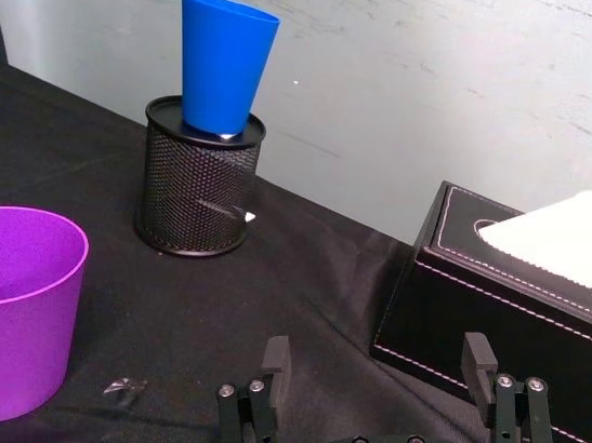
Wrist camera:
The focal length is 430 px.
How far does the purple cup at (44, 249) lie from the point of view of this shot?
Answer:
Roughly 20.2 cm.
How wide is the blue cup at (229, 35) where the fingers would close on it?
Answer:
Something like 5.1 cm.
What's the real length of the blue cup at (229, 35), longest dimension?
Answer:
That's around 9.6 cm.
What's the 3D distance the purple cup at (44, 249) to the blue cup at (229, 35)?
Answer:
I get 15.6 cm.
Estimate the camera's range to the blue cup at (229, 35).
Answer:
Depth: 25.8 cm.
